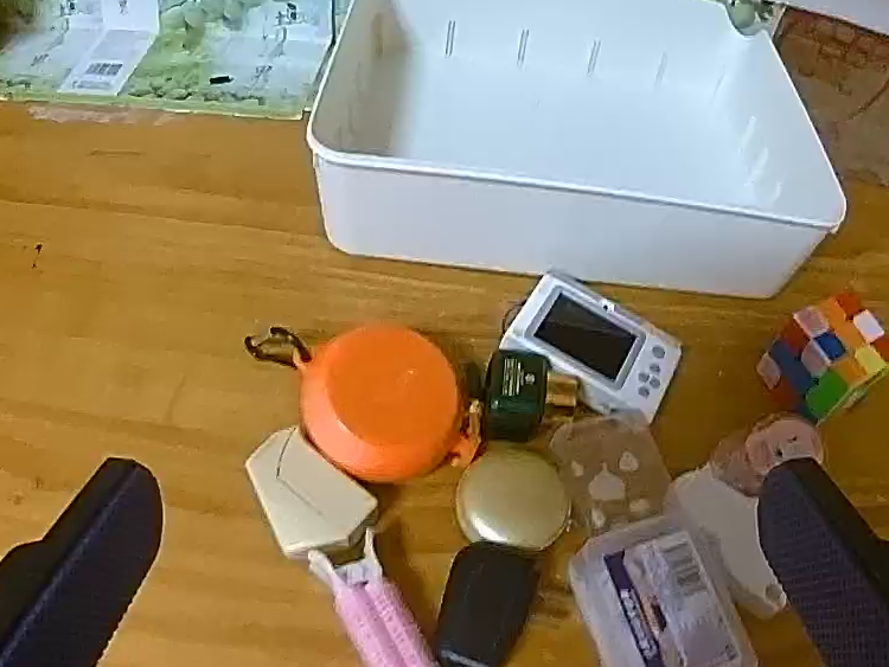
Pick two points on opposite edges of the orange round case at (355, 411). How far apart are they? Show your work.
Physical span: about 6.9 cm
Edge pixels: (353, 329), (357, 477)
Span in pixels = sqrt((357 - 353)^2 + (477 - 329)^2) = 148 px
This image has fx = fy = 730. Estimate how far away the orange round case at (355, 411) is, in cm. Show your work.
Distance from the camera = focal length * physical span / span in pixels = 730 * 6.9 / 148 = 34.0 cm
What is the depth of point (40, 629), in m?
0.069
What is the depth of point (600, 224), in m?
0.388
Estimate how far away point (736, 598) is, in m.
0.302
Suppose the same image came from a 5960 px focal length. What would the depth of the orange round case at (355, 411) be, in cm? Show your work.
Distance from the camera = focal length * physical span / span in pixels = 5960 * 6.9 / 148 = 277.9 cm
